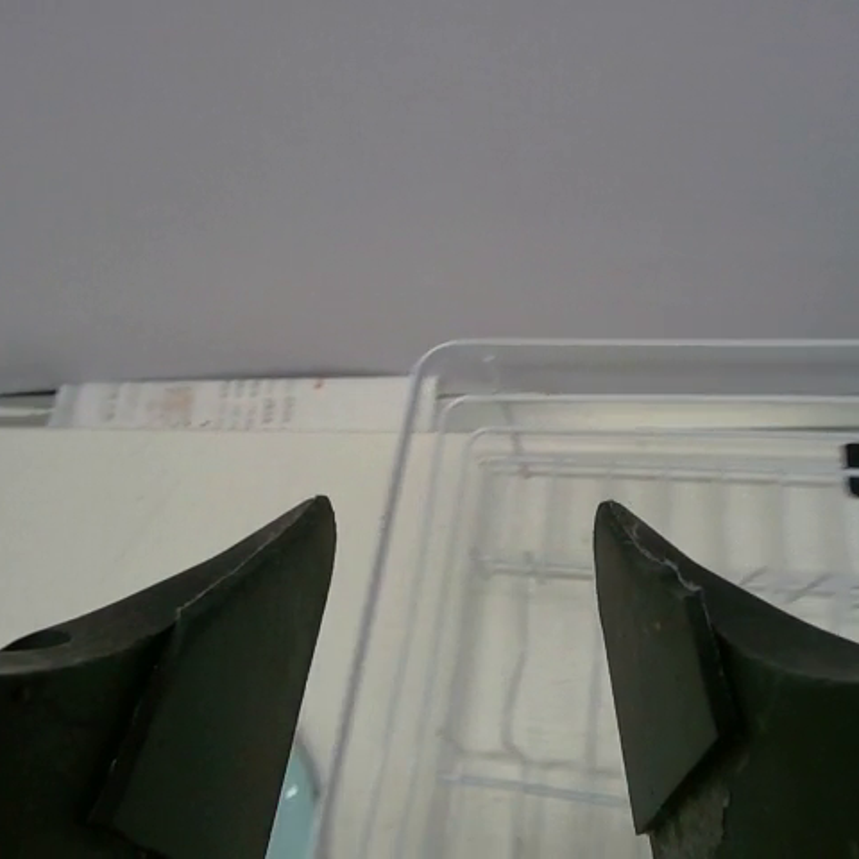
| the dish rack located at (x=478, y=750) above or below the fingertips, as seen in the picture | below |
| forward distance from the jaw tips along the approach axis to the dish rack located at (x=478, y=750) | 22 mm |
